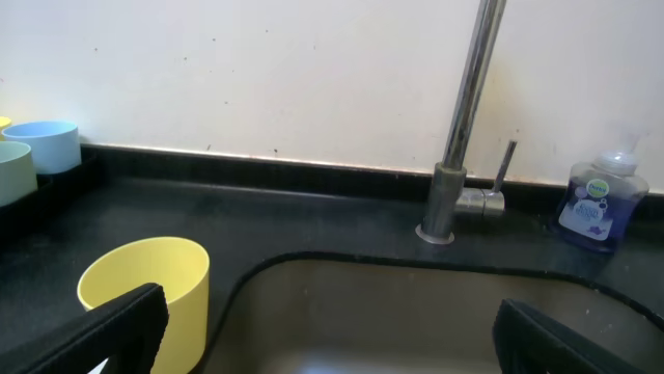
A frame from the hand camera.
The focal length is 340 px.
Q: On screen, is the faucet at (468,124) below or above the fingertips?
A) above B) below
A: A
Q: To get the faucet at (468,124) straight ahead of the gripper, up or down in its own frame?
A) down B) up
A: A
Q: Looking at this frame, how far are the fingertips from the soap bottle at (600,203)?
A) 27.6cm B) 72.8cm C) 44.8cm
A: C
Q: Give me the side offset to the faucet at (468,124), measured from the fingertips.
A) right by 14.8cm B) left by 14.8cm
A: A
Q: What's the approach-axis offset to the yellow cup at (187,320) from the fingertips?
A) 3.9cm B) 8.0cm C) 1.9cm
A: B
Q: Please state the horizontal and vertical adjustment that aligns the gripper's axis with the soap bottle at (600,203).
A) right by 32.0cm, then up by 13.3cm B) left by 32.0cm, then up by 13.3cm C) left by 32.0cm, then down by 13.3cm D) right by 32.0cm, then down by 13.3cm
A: D
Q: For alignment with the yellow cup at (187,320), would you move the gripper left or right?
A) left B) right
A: A
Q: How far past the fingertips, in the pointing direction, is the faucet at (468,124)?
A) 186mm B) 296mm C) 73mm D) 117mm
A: B
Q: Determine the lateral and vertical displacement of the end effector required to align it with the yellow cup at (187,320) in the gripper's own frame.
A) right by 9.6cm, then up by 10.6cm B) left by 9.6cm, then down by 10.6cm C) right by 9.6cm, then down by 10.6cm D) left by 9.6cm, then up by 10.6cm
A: B
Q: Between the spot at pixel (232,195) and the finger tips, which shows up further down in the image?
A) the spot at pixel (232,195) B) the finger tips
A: B
